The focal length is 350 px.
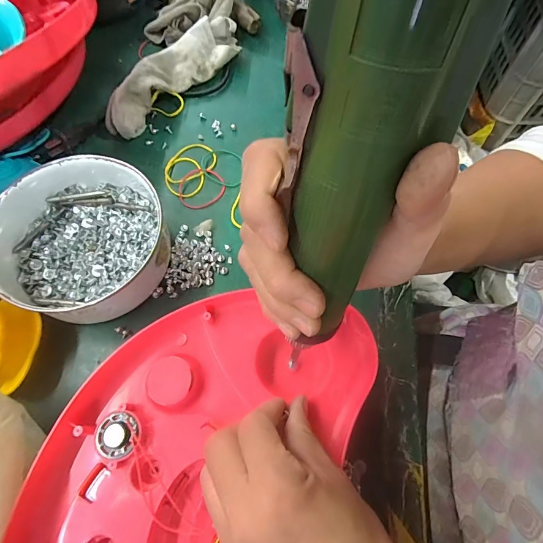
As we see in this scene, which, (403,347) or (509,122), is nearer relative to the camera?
(403,347)

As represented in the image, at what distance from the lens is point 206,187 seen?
365 millimetres

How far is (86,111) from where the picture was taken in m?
0.401

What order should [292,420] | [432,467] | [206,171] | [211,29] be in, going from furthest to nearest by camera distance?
1. [211,29]
2. [206,171]
3. [432,467]
4. [292,420]

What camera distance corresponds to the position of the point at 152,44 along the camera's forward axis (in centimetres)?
44.6

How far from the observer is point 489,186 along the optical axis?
24.7 cm

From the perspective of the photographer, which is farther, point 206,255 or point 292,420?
point 206,255

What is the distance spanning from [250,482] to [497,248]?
0.738ft

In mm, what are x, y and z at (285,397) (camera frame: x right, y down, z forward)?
(11, 92, 257)

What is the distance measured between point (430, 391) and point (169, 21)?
0.495m

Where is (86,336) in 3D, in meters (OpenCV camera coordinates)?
(-0.161, 0.057, 0.305)

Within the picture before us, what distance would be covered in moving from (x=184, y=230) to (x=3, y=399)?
0.191 meters

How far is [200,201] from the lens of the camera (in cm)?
36.0

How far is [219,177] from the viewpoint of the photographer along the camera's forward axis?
37.0 cm

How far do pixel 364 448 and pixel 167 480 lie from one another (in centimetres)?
14.6

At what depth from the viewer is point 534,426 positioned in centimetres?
16.6

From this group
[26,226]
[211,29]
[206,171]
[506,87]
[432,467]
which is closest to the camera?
[432,467]

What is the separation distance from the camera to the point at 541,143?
10.45 inches

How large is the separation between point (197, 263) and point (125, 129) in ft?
0.558

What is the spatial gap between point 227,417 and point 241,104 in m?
0.345

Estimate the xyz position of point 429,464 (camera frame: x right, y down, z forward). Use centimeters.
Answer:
(12.3, 15.0, 27.3)

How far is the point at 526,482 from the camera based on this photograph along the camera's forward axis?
16.3 cm

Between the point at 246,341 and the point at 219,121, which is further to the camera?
the point at 219,121
